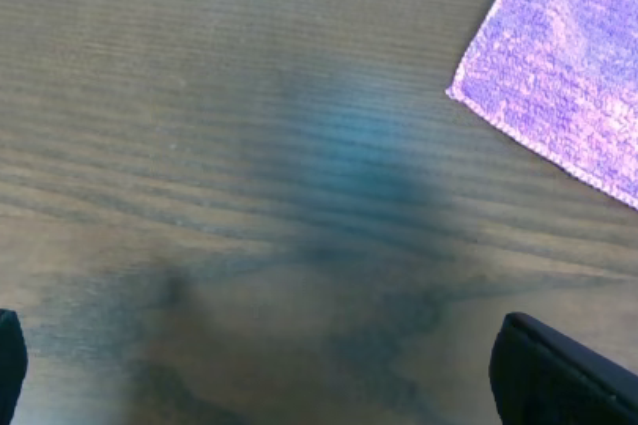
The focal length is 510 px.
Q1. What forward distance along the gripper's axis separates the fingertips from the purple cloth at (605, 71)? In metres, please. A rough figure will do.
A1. 0.15

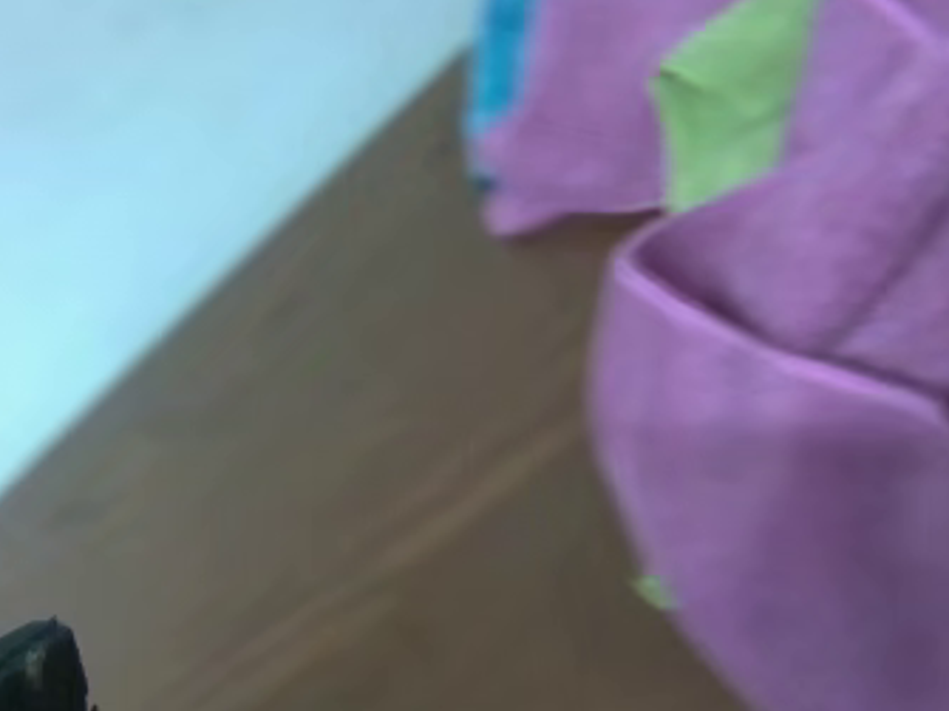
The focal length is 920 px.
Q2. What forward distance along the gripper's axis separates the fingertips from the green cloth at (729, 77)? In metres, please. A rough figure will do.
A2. 0.25

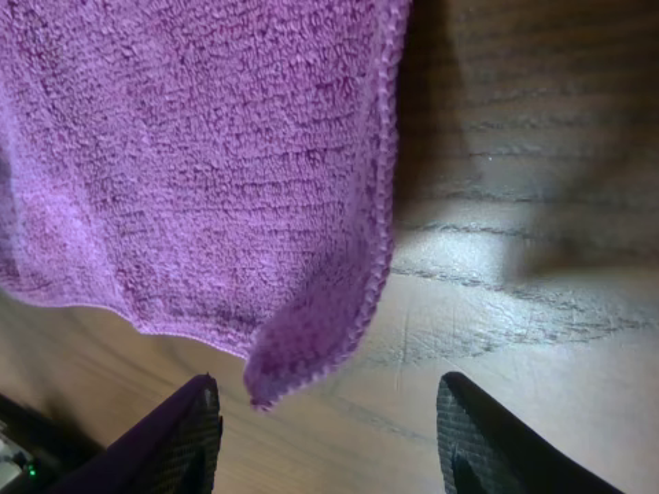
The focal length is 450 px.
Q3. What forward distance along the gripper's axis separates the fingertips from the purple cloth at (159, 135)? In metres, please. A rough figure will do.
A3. 0.07

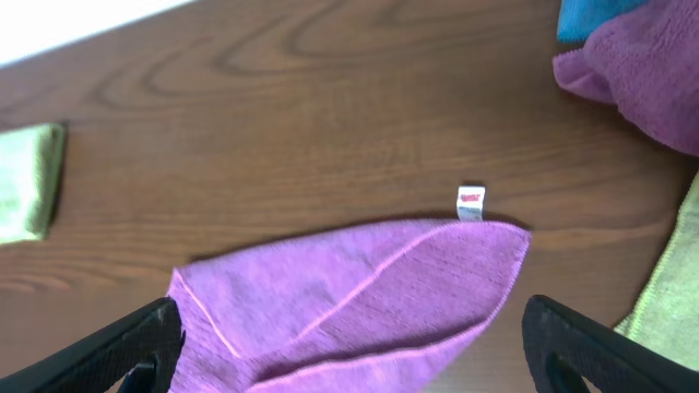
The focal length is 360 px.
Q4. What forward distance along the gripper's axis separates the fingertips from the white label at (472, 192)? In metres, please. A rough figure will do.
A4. 0.20

